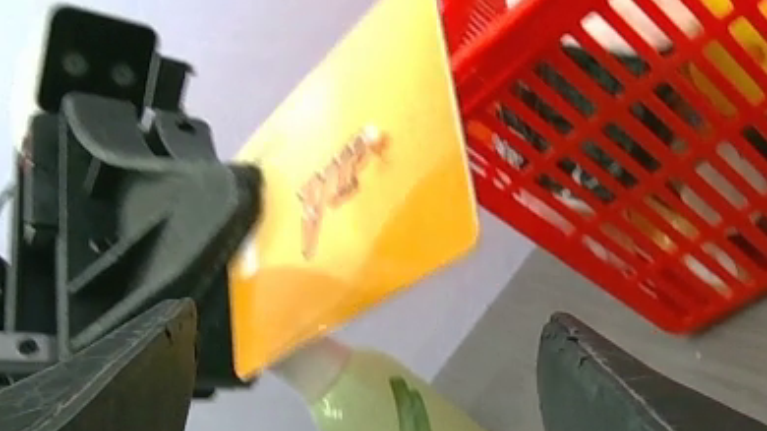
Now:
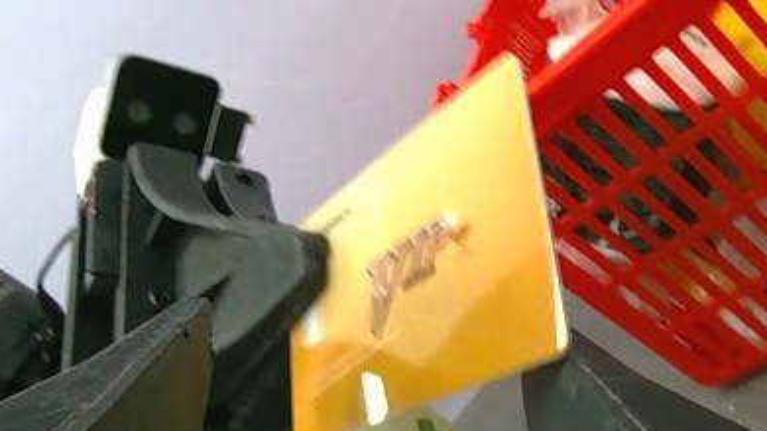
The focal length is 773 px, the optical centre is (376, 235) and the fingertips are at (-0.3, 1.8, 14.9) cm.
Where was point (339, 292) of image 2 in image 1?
[272, 220]
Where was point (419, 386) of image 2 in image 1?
[350, 303]
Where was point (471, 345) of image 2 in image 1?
[394, 255]
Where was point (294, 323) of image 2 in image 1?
[230, 256]
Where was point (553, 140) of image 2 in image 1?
[512, 90]
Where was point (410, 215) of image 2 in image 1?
[333, 134]
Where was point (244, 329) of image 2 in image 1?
[183, 265]
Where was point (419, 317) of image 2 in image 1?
[347, 234]
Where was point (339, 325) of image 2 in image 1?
[273, 252]
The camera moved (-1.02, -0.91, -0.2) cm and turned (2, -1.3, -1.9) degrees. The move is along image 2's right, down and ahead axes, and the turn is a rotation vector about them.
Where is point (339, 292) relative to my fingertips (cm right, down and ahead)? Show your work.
In image 1: (272, 220)
Lens distortion: small
Without the rotation = (272, 220) rotated by (-2, 1.3, 1.9) degrees = (290, 244)
Disparity in x = 290 - 339 = -49 px
Pixels from centre = 290 - 376 = -86 px
Depth = (focal length * move right - pixels from centre * move ahead) / disparity = (773 * (-1.02) - (-86) * (-0.2)) / (-49) = (-788.46 - 17.2) / (-49) = -805.66 / (-49) = 16.4 cm
Right of the camera = (x - centre x) * depth / focal length = (339 - 376) * 16.4 / 773 = -0.8 cm
Down from the camera = (y - centre y) * depth / focal length = (292 - 235) * 16.4 / 773 = 1.2 cm
From the fingertips = (right, down, depth) - fingertips = (-0.8, 1.2, 16.4) - (-0.3, 1.8, 14.9) = (-0.5, -0.6, 1.5) cm
If I closed now, would that point be between the fingertips? maybe
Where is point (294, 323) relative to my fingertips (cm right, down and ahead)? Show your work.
In image 1: (230, 256)
Lens distortion: small
Without the rotation = (230, 256) rotated by (-2, 1.3, 1.9) degrees = (247, 278)
Disparity in x = 247 - 294 = -47 px
Pixels from centre = 247 - 376 = -129 px
Depth = (focal length * move right - pixels from centre * move ahead) / disparity = (773 * (-1.02) - (-129) * (-0.2)) / (-47) = (-788.46 - 25.8) / (-47) = -814.26 / (-47) = 17.3 cm
Right of the camera = (x - centre x) * depth / focal length = (294 - 376) * 17.3 / 773 = -1.8 cm
Down from the camera = (y - centre y) * depth / focal length = (323 - 235) * 17.3 / 773 = 2.0 cm
From the fingertips = (right, down, depth) - fingertips = (-1.8, 2.0, 17.3) - (-0.3, 1.8, 14.9) = (-1.5, 0.2, 2.4) cm
If I closed now, would that point be between the fingertips? no
